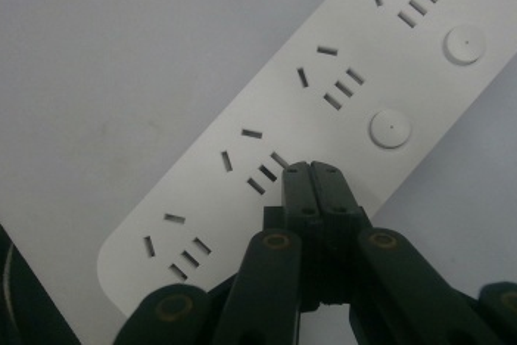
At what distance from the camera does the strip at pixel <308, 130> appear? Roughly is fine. 12 centimeters
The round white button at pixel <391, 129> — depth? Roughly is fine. 12 centimeters
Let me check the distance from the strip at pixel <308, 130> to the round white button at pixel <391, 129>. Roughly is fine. 3 centimeters
